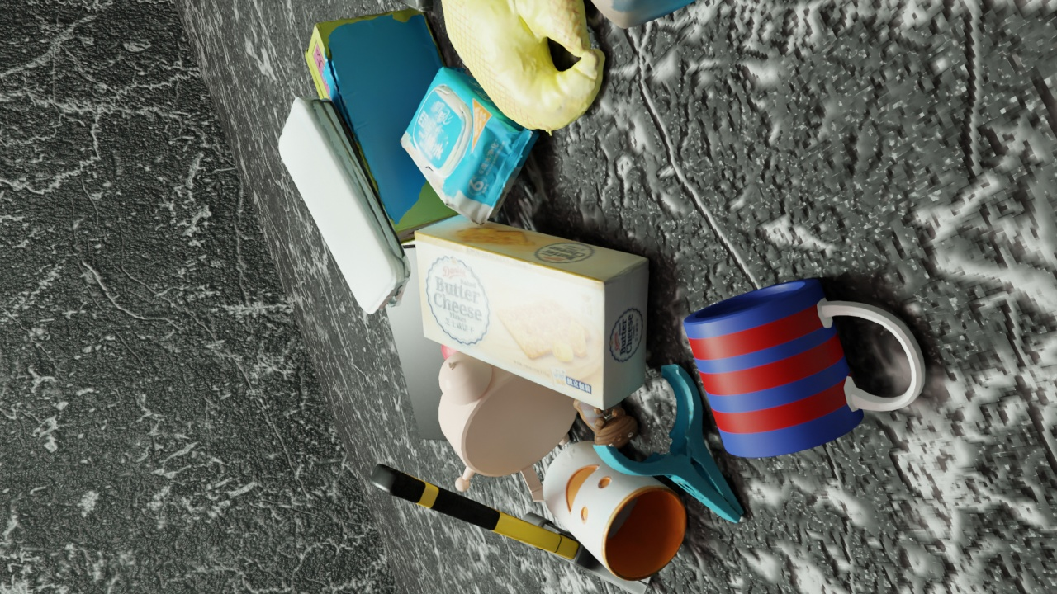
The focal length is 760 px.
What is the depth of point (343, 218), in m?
0.69
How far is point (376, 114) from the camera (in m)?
0.73
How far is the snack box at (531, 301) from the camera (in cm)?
61.7
